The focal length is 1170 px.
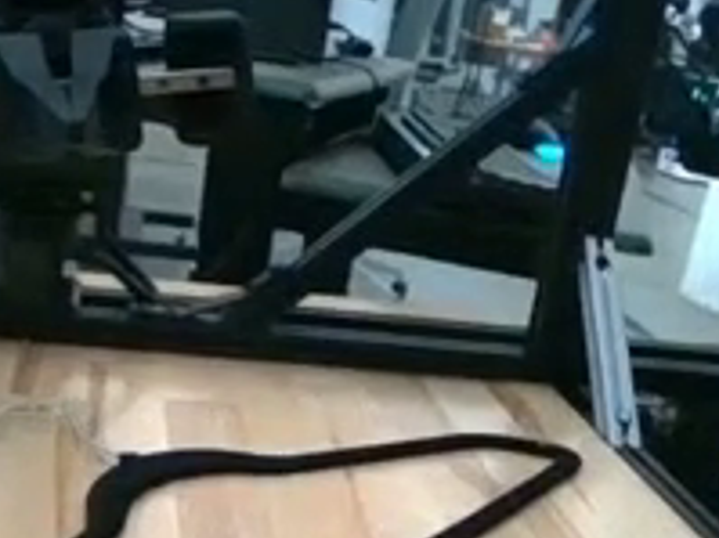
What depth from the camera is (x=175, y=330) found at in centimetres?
78.5

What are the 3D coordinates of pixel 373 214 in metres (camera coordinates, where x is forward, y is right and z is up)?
(0.840, 0.009, 0.036)

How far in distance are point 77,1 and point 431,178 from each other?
0.349 metres

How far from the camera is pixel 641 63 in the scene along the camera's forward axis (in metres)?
0.837

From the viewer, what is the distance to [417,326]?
0.880 m

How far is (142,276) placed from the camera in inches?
31.82

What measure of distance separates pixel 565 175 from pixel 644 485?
23.8 cm

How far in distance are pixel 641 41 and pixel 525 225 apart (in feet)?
0.595

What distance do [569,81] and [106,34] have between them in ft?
1.272

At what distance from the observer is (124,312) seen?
786mm

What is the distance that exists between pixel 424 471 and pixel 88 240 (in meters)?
0.279

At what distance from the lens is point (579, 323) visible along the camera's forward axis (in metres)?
0.863

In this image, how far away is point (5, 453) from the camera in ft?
1.916

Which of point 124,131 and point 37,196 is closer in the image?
point 124,131

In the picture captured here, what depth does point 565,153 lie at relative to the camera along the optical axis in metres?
0.858

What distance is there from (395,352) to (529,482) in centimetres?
19.5

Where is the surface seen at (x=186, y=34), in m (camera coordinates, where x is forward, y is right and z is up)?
(0.591, -0.086, 0.113)

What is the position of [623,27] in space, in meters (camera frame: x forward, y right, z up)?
(0.831, 0.179, 0.162)

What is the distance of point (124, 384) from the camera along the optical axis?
2.342 ft
